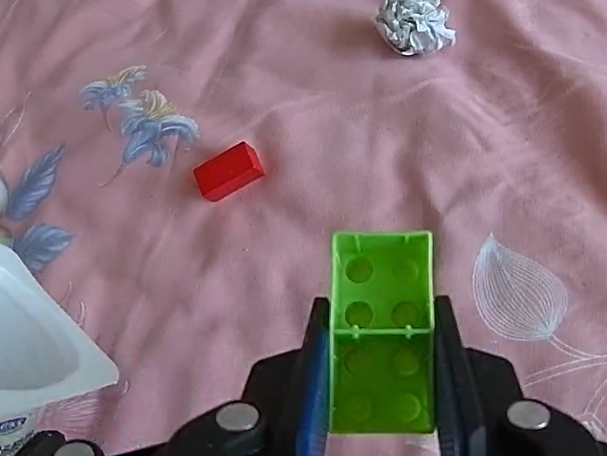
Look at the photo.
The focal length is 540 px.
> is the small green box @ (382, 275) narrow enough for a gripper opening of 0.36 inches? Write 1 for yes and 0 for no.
0
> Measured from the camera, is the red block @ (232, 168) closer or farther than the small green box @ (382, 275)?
farther
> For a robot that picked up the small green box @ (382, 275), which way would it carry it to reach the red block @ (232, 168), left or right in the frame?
left
